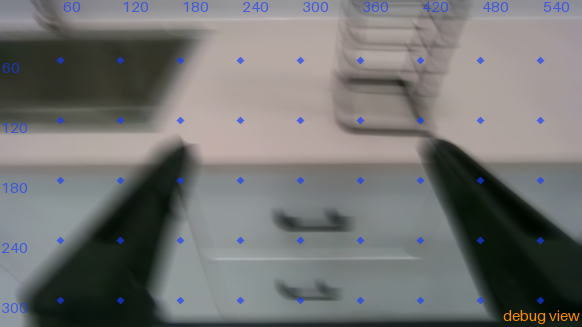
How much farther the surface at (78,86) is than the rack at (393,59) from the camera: 16.4 cm.
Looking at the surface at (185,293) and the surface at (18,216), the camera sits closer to the surface at (18,216).
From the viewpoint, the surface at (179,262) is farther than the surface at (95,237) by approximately 42.3 cm.
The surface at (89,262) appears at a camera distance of 7.0 cm.
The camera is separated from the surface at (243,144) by 36.1 cm.
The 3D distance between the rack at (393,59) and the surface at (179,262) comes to 51.6 cm.
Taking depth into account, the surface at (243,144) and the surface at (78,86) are 60.1 cm apart.
